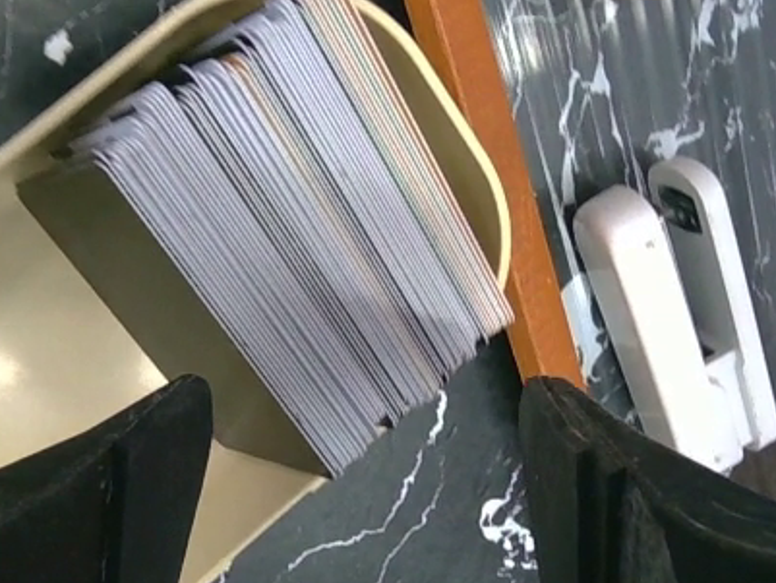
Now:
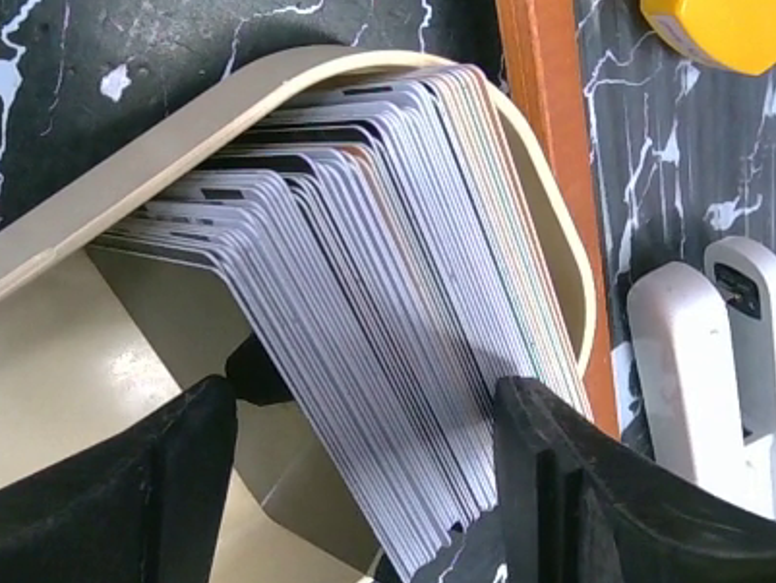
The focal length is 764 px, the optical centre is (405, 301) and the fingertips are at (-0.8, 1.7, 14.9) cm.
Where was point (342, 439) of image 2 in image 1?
[253, 328]
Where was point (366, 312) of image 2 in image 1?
[261, 207]
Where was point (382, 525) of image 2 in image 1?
[308, 415]
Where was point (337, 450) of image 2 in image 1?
[250, 343]
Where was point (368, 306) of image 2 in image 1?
[262, 202]
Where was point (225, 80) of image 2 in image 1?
[145, 30]
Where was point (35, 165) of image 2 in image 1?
out of view
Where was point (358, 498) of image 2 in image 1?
[279, 387]
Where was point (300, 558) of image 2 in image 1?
[259, 475]
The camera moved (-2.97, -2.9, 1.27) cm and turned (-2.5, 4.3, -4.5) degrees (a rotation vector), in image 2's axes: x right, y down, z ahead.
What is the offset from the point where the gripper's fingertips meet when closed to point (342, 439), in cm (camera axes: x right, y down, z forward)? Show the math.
Same point in image 1: (253, 328)
Lens distortion: small
Without the rotation = (253, 328) rotated by (2.5, -4.3, 4.5) degrees = (192, 280)
Shift in y = 280 - 439 = -159 px
Pixels from centre = 280 - 301 = -21 px
Depth = (focal length · move down - pixels from centre · move ahead) / shift = (764 · (-2.9) - (-21) · 1.27) / (-159) = (-2215.6 - (-26.67)) / (-159) = -2188.93 / (-159) = 13.8 cm
Right of the camera = (x - centre x) · depth / focal length = (342 - 405) · 13.8 / 764 = -1.1 cm
Down from the camera = (y - centre y) · depth / focal length = (439 - 301) · 13.8 / 764 = 2.5 cm
Offset = (right, down, depth) - fingertips = (-1.1, 2.5, 13.8) - (-0.8, 1.7, 14.9) = (-0.3, 0.8, -1.1) cm
Between the fingers? yes
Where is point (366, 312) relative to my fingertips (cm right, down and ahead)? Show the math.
Same point in image 1: (261, 207)
Lens distortion: small
Without the rotation = (261, 207) rotated by (2.5, -4.3, 4.5) degrees = (209, 157)
Shift in x = 209 - 366 = -157 px
Pixels from centre = 209 - 405 = -196 px
Depth = (focal length · move right - pixels from centre · move ahead) / shift = (764 · (-2.97) - (-196) · 1.27) / (-157) = (-2269.08 - (-248.92)) / (-157) = -2020.16 / (-157) = 12.9 cm
Right of the camera = (x - centre x) · depth / focal length = (366 - 405) · 12.9 / 764 = -0.7 cm
Down from the camera = (y - centre y) · depth / focal length = (312 - 301) · 12.9 / 764 = 0.2 cm
Offset = (right, down, depth) - fingertips = (-0.7, 0.2, 12.9) - (-0.8, 1.7, 14.9) = (0.1, -1.5, -2.0) cm
Between the fingers? no
